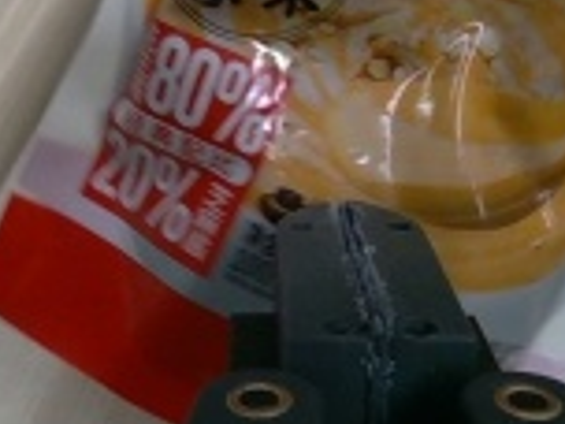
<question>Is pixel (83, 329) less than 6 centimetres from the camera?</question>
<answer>No.</answer>
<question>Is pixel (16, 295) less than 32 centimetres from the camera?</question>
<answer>Yes.</answer>
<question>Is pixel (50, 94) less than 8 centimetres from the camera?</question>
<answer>No.</answer>
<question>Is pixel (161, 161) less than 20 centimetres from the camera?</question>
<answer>Yes.</answer>
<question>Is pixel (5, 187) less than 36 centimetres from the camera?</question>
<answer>Yes.</answer>
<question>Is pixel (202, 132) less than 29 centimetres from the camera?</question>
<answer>Yes.</answer>
